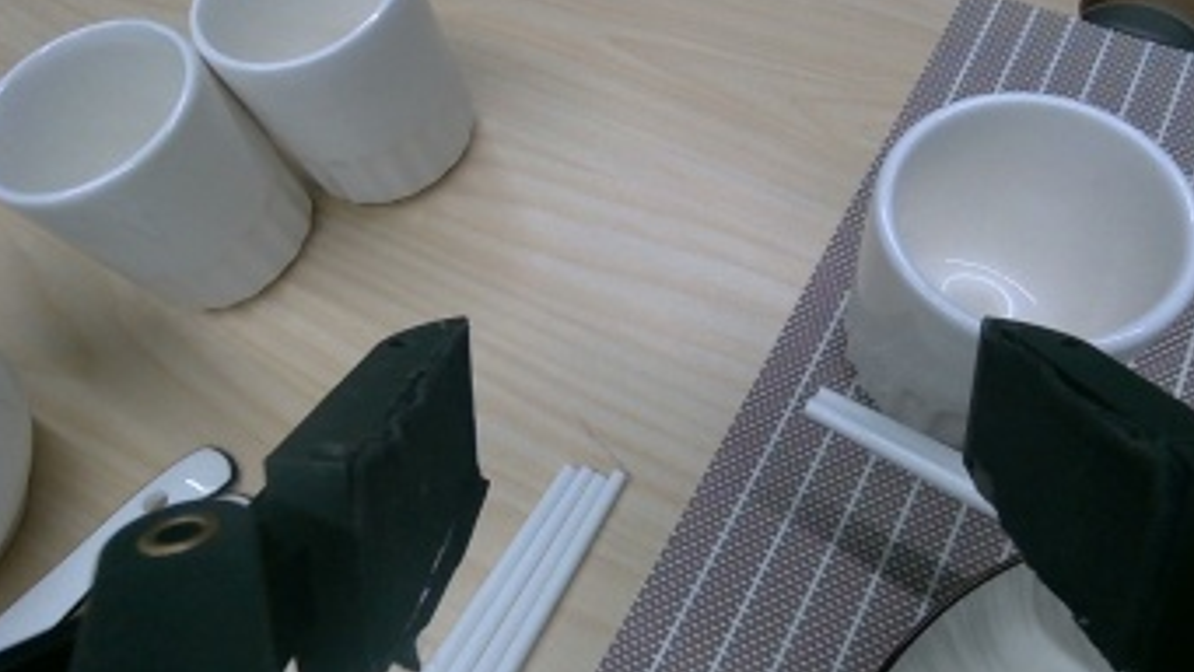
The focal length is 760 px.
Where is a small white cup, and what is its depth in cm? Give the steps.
Pixel: (152, 218)
Edges: (75, 243), (226, 92)
Apparent size = √((226 - 75)² + (243 - 92)²) = 214 px
True size ≈ 5.5 cm
Distance from the camera = focal length × true size / apparent size = 760 × 5.5 / 214 = 19.5 cm
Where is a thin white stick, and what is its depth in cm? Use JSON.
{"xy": [526, 621], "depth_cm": 19.2}
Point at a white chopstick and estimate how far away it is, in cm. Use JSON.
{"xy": [894, 442], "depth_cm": 16.7}
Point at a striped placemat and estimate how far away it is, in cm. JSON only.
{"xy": [821, 547], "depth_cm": 19.4}
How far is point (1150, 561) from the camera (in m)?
0.067
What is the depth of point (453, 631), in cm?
19.2
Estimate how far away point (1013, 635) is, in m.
0.166
